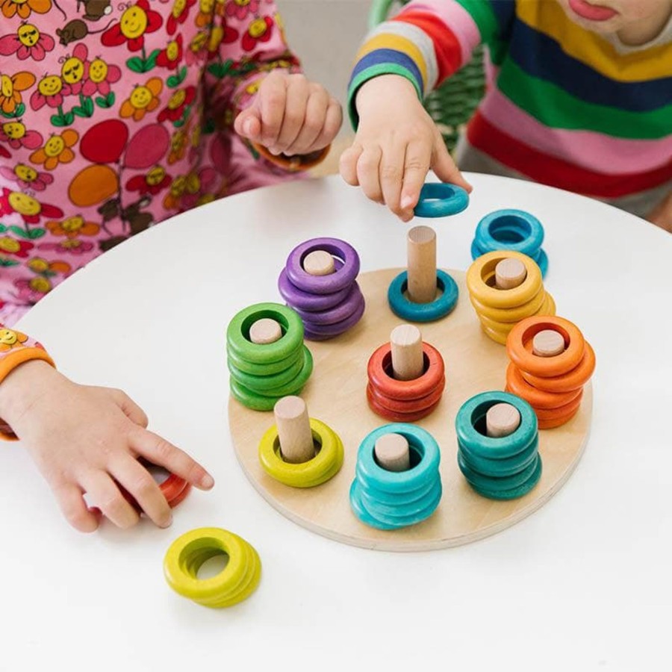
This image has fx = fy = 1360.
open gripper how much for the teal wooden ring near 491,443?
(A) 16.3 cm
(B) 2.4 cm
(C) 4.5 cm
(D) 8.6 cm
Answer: C
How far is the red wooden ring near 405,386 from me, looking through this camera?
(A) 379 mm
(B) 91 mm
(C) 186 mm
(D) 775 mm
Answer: D
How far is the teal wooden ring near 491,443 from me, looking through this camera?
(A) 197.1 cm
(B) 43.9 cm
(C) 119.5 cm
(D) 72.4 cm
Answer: D
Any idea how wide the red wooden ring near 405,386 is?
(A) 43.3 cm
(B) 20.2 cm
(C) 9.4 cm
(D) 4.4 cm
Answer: D
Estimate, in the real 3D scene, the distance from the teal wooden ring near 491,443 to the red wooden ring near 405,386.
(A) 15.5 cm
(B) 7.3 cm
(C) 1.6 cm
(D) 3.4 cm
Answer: B
